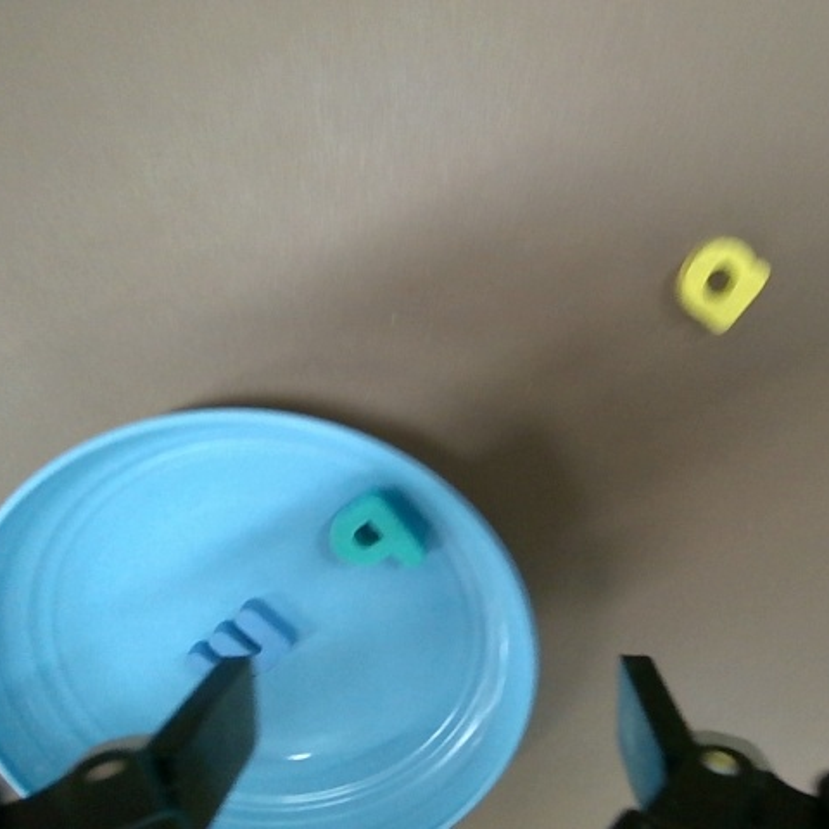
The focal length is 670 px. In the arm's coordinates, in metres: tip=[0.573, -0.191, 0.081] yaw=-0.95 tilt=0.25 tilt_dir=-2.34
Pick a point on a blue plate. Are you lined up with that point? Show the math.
Blue plate: pixel (61, 537)
Going straight down, the gripper lands at: (440, 530)
Gap right in the picture: about -0.129 m
Gap up in the picture: about 0.004 m
Picture right, in the arm's axes = (cos(yaw), sin(yaw)) = (cos(-0.95), sin(-0.95)) = (0.582, -0.813)
Picture up, in the arm's axes = (-sin(yaw), cos(yaw)) = (0.813, 0.582)
Move = gap right * picture right + gap up * picture up = -0.129 * (0.582, -0.813) + 0.004 * (0.813, 0.582) = (-0.072, 0.107) m
New position = tip + move = (0.573, -0.191) + (-0.072, 0.107) = (0.501, -0.084) m
Length of the move = sqrt((-0.072)^2 + 0.107^2) = 0.129 m
Lined up (within 0.02 m)? 0.129 >= 0.02, so no
